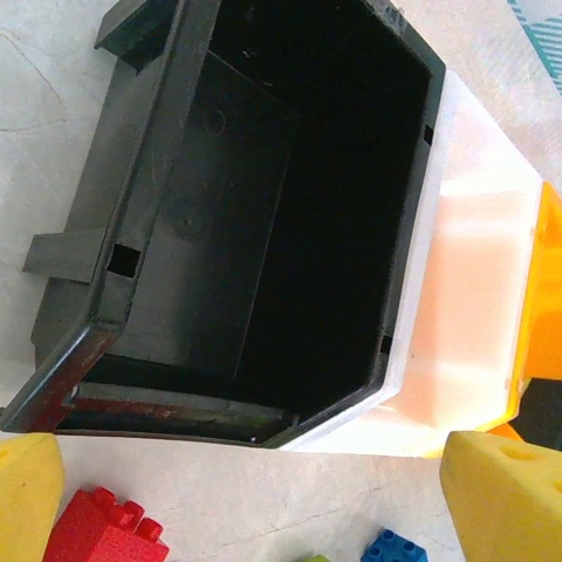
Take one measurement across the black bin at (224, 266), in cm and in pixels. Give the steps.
Physical span ≈ 13.2 cm
Edges: (77, 193), (407, 257)
Span in the image = √((407 − 77)² + (257 − 193)²) = 336 px
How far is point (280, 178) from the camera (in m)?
0.242
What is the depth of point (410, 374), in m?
0.303
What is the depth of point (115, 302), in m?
0.111
